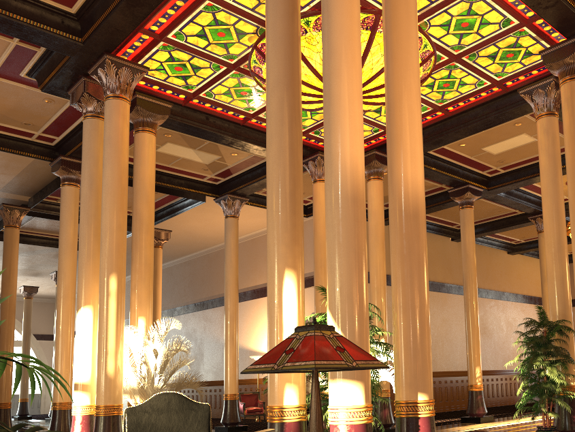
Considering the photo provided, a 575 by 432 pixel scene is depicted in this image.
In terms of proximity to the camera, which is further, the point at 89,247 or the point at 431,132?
the point at 431,132

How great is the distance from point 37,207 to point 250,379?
8288 millimetres

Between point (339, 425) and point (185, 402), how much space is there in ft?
4.19

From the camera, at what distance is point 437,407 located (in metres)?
18.1

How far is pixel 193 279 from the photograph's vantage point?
23.5 metres

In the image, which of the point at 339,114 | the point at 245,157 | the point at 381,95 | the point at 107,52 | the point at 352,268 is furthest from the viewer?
the point at 245,157

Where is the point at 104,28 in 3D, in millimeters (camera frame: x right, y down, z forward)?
(-2432, -2440, 8652)

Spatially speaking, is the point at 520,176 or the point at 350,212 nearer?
the point at 350,212

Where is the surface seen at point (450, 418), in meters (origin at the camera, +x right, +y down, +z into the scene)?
(4.50, 5.47, 15.19)

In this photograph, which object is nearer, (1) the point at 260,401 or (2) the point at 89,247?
(2) the point at 89,247

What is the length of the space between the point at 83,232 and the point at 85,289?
0.90m

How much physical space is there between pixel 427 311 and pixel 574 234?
157 inches

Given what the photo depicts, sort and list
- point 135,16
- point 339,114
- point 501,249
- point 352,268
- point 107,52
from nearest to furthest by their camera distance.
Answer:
point 352,268, point 339,114, point 135,16, point 107,52, point 501,249

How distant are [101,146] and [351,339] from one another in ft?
21.6

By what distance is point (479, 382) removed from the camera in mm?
13530

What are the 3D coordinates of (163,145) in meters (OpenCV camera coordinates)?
(-2.59, -1.43, 13.18)

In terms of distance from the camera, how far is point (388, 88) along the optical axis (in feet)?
19.4

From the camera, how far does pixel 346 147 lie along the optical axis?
5090mm

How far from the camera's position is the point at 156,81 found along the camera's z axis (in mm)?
10569

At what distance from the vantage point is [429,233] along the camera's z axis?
1978 centimetres

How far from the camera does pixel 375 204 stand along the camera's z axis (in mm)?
12534

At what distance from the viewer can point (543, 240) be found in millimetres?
17150

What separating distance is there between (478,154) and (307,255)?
6550 millimetres
